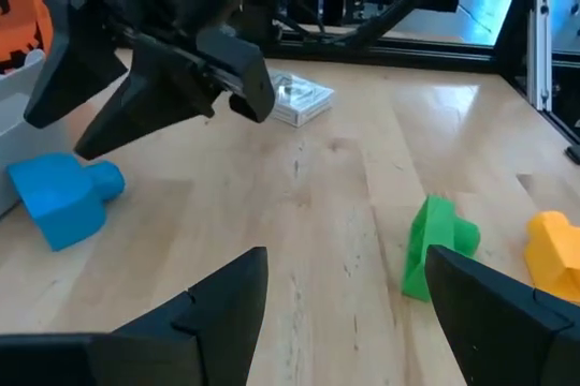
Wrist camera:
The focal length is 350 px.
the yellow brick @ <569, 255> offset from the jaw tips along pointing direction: 0.085 m
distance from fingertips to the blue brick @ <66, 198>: 0.190 m
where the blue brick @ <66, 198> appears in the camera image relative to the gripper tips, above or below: above
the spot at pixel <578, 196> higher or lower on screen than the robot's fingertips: higher
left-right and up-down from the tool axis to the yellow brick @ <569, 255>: 0.143 m to the right, 0.048 m down
